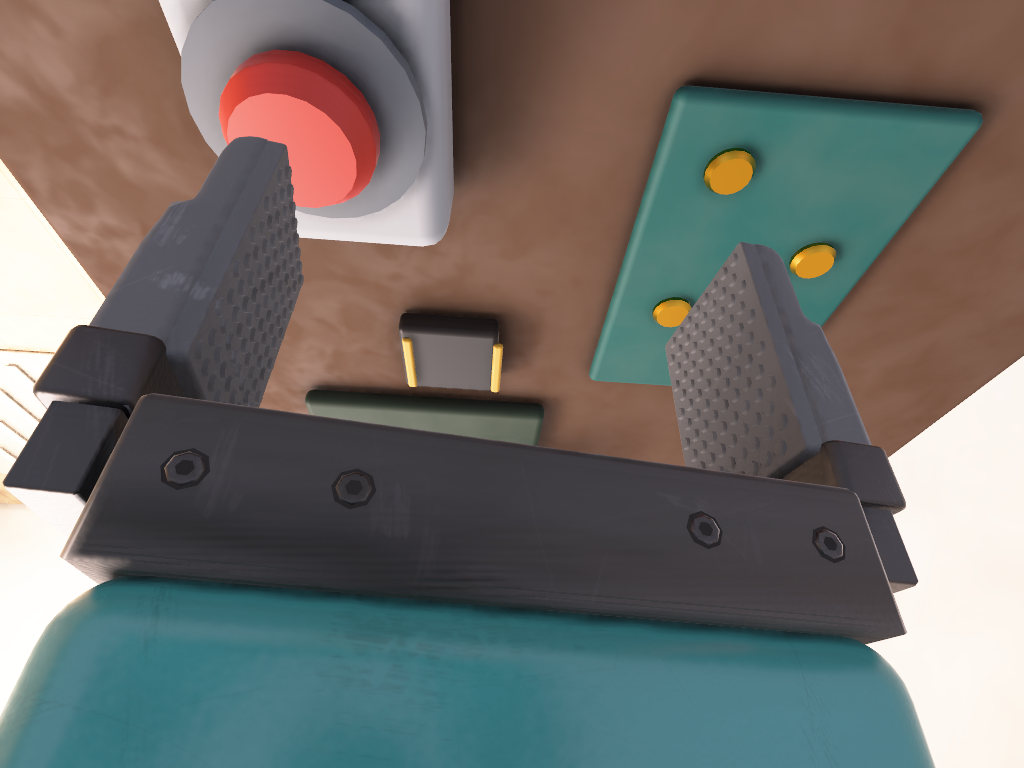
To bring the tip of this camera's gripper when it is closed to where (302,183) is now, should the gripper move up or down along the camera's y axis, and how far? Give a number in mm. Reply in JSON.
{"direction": "up", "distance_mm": 39}

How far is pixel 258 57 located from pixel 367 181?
0.151ft

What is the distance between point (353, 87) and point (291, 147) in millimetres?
27

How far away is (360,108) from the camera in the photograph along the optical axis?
0.570ft

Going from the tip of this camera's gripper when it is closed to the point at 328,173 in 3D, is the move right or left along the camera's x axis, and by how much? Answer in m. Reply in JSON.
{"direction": "left", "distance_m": 0.060}

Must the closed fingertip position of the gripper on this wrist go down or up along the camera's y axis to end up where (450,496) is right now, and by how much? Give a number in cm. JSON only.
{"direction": "down", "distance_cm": 4.2}

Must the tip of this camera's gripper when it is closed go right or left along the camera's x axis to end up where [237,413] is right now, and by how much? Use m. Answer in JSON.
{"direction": "left", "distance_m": 0.031}

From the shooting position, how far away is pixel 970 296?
0.318 m

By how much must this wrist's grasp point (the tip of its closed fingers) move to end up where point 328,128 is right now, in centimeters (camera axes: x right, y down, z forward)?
(-5.6, -5.0, 4.1)

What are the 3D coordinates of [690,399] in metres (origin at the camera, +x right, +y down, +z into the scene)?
(0.042, 0.004, 0.131)

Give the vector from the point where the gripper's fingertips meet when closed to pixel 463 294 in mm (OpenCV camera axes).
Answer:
(-28, -25, 201)

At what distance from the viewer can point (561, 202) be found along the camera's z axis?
275mm

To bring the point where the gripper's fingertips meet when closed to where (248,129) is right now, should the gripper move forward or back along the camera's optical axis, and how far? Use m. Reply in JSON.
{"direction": "forward", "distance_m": 0.042}

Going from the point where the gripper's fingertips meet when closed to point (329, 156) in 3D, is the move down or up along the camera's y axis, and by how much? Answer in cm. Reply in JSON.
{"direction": "up", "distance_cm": 4.5}

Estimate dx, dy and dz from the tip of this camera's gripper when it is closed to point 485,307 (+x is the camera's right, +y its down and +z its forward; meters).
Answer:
(-0.016, -0.019, 0.209)

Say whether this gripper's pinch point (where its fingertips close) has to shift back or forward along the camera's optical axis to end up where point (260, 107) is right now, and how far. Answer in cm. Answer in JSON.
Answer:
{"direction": "forward", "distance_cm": 3.7}

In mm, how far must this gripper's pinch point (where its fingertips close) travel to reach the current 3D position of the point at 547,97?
140

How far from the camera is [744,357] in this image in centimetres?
11.1

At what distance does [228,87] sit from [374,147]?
0.045 metres

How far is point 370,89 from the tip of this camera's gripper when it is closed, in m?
0.094
